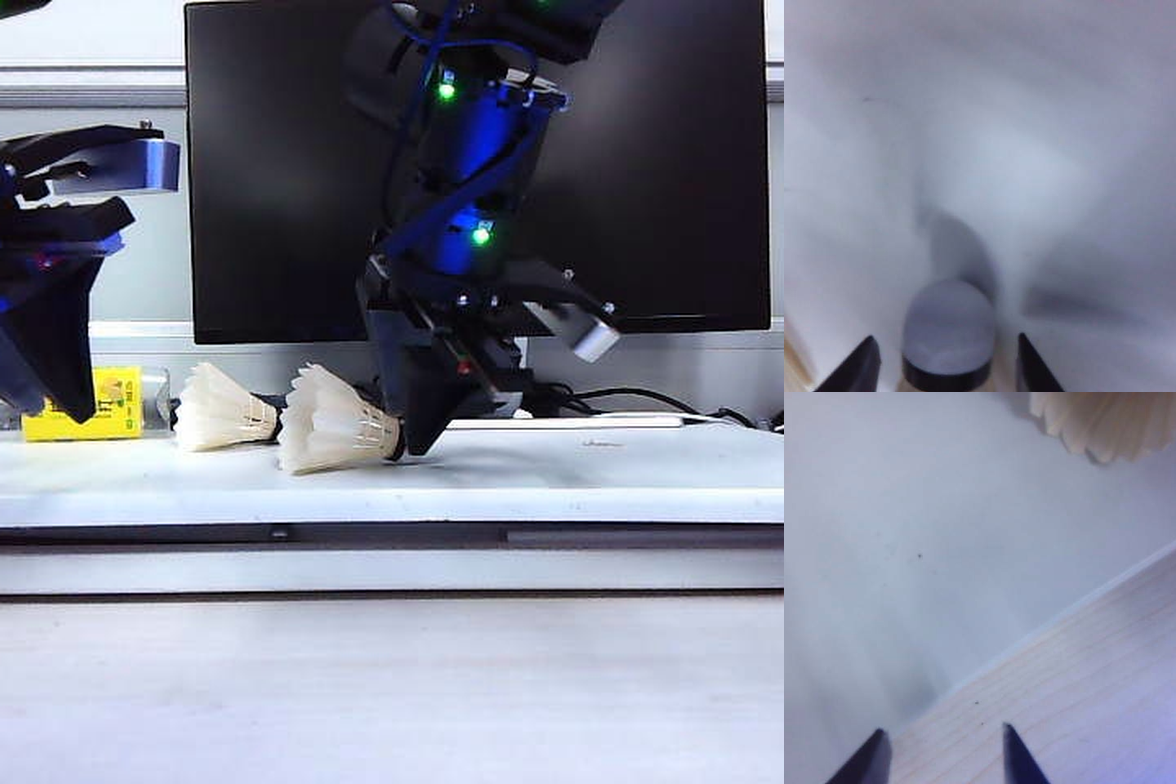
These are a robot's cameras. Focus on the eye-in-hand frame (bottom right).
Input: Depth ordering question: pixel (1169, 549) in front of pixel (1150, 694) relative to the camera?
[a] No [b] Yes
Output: [b] Yes
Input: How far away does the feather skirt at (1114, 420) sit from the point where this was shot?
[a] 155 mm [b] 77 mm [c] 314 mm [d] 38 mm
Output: [a] 155 mm
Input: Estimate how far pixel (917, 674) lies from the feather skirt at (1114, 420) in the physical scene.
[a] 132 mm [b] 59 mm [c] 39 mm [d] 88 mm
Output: [a] 132 mm
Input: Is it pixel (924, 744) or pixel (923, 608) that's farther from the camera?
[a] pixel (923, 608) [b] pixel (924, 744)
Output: [b] pixel (924, 744)
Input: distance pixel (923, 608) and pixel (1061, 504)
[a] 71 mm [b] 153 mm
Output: [a] 71 mm
